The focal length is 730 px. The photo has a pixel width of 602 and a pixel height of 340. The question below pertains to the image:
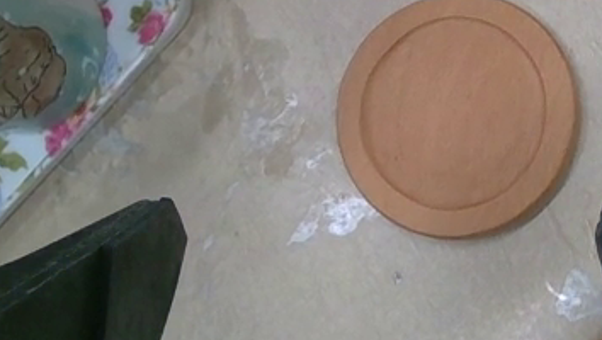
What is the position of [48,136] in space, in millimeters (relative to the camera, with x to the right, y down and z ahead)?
(-109, -16, 347)

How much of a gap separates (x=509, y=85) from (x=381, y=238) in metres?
0.074

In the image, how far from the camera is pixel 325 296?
28.4 cm

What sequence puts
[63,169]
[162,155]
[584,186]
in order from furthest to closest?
[63,169] > [162,155] > [584,186]

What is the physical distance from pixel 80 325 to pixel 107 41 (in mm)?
238

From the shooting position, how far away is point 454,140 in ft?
0.851

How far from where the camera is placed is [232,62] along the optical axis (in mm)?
310

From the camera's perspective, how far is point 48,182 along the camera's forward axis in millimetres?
349

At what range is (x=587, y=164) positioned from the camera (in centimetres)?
24.2

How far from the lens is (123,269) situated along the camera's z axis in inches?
5.14

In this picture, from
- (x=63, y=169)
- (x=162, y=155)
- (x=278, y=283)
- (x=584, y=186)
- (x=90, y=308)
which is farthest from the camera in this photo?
(x=63, y=169)

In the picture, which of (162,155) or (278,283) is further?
(162,155)

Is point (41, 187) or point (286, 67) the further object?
point (41, 187)

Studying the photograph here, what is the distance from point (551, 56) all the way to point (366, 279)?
106 millimetres

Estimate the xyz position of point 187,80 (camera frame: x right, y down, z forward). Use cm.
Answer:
(-4.6, -3.8, 31.9)

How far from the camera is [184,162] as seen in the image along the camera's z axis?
31.7 centimetres

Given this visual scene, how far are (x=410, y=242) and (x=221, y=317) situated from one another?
0.083 m

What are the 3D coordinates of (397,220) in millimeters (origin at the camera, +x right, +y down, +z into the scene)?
(35, 18, 266)

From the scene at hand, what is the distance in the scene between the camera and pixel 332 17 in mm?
291

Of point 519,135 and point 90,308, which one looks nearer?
point 90,308

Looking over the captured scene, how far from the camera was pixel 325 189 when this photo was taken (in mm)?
287

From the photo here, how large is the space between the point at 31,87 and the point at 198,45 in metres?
0.066

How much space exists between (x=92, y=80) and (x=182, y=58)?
0.137 feet
